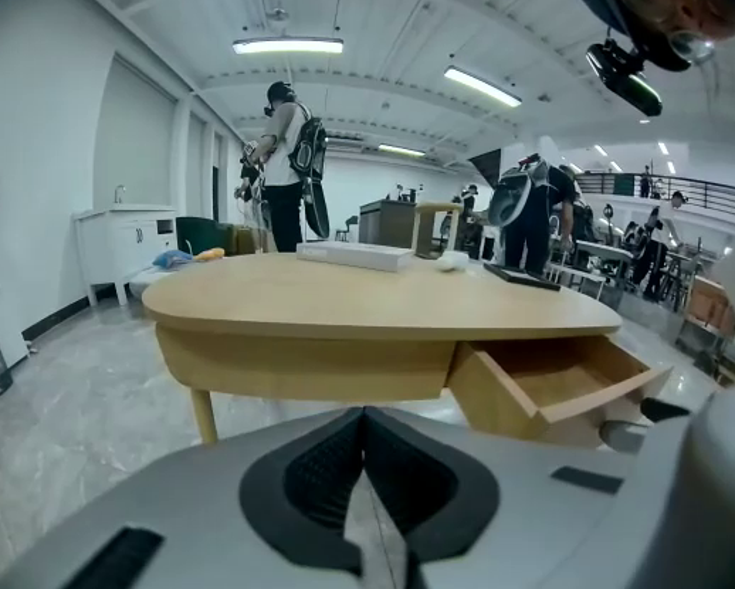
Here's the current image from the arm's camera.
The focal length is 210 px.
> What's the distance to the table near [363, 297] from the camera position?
0.9 feet
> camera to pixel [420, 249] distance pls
5.6 feet
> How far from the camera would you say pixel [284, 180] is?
4.2 feet
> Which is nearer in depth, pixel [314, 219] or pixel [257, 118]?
Pixel [314, 219]
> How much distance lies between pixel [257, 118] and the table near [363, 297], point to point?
18.2 feet
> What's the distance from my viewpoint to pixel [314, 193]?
4.6 feet
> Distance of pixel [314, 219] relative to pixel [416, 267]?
3.7 feet
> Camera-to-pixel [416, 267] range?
1.7 feet
